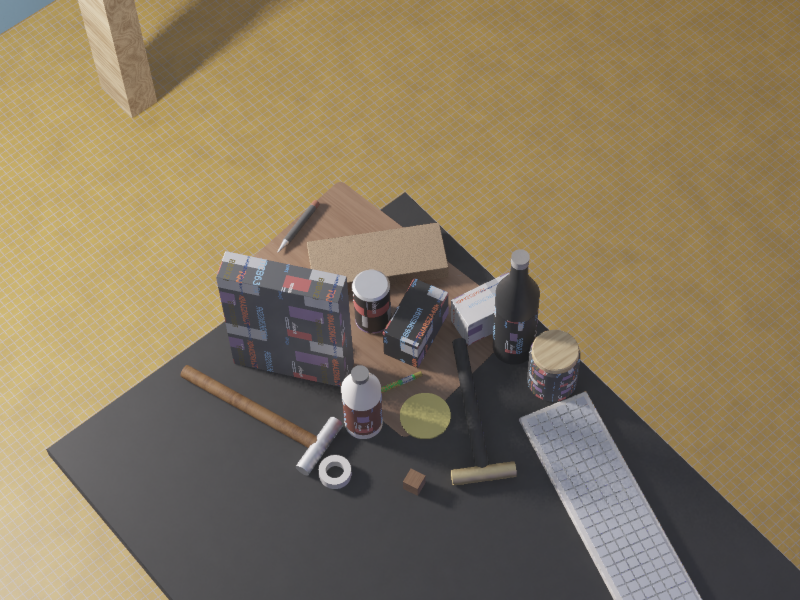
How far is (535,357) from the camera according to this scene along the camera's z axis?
9.848 ft

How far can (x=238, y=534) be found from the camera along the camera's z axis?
2.97m

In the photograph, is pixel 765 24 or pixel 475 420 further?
pixel 765 24

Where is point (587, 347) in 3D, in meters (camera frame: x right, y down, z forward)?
(0.441, 0.112, 4.112)

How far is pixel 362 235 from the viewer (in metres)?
3.23

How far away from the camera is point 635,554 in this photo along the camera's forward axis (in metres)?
2.92

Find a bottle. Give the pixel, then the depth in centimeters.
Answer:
[516, 312], 296.7 centimeters

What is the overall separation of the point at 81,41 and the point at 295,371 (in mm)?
1834

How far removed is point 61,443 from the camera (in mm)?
3062

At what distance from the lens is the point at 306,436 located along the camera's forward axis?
9.947 ft

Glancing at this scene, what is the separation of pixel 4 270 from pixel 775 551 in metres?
2.12

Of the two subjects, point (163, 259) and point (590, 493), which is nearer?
point (590, 493)

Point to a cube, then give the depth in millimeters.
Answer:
(414,482), 2980 millimeters

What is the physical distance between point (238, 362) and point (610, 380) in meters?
1.22

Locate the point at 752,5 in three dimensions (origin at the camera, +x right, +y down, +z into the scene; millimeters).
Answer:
(934, -780, 4632)

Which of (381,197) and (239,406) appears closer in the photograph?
(239,406)

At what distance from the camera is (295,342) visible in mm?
3007

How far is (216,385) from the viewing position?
10.126ft

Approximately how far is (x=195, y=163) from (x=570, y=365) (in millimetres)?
1687
